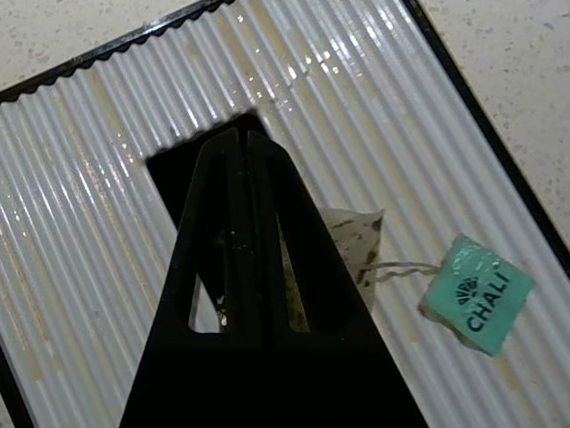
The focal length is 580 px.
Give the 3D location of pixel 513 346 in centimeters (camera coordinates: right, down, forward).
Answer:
(5.0, 3.0, 14.2)

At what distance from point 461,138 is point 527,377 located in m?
0.056

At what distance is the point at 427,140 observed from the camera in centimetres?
14.7

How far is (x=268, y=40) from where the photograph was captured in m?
0.145

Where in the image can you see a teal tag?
(478,293)

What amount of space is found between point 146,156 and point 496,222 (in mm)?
84

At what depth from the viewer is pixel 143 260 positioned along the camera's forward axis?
136mm

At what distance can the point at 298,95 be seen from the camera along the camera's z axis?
14.3 cm

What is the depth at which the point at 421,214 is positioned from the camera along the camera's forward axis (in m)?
0.143

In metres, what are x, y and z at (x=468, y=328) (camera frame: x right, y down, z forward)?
(0.040, 0.025, 0.139)

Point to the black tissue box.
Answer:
[177, 173]

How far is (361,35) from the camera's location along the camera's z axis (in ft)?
0.490

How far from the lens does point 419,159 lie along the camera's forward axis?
14.5cm

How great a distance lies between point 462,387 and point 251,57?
9.0cm

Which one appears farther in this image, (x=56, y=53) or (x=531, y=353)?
(x=56, y=53)

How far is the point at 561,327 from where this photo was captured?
14.4 centimetres

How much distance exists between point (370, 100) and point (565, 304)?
0.064 m

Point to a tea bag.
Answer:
(356, 248)

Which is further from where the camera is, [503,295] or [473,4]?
[473,4]

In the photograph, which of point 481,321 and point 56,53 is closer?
point 481,321
